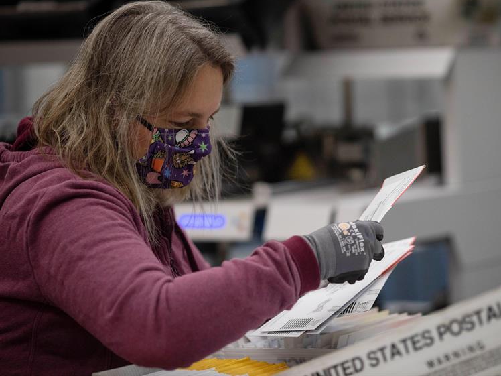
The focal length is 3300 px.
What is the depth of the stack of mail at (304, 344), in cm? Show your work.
Edge pixels: (230, 357), (420, 314)
Actual size ~ 22.5 cm
Apparent size = sqrt((420 - 230)**2 + (357 - 314)**2) = 195 px
Depth = focal length * actual size / apparent size = 3300 * 22.5 / 195 = 380.8 cm
